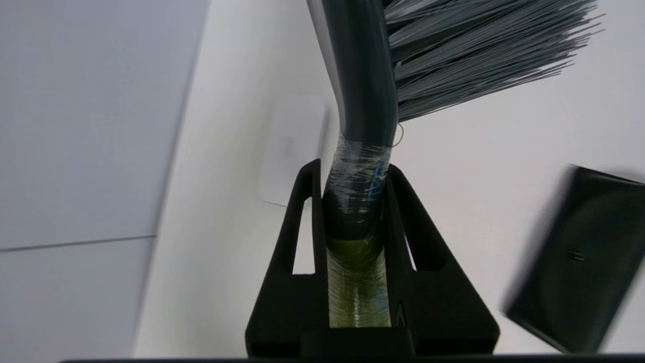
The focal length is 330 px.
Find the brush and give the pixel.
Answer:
(358, 101)

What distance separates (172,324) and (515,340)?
408 millimetres

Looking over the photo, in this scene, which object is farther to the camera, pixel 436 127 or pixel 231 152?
pixel 231 152

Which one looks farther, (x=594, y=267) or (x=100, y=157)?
(x=100, y=157)

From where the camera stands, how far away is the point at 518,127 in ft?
1.130

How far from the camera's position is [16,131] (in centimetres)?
29.1

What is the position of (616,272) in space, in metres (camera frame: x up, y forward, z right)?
(-0.075, 0.277, 0.248)

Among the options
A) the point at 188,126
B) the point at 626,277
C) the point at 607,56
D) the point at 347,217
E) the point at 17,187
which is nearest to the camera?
the point at 347,217

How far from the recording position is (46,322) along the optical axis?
1.141 feet

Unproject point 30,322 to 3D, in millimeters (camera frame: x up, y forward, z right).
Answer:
(-143, 337, -309)

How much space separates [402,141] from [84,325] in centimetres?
43.7

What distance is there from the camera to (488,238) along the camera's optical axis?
0.339 meters

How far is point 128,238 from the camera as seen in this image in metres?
0.409

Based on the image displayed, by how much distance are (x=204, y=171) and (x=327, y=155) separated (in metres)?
0.177

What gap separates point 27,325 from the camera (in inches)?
13.17

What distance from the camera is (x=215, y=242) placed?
42.4 centimetres

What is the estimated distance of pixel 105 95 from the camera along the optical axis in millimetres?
347

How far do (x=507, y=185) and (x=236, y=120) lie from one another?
1.113 feet
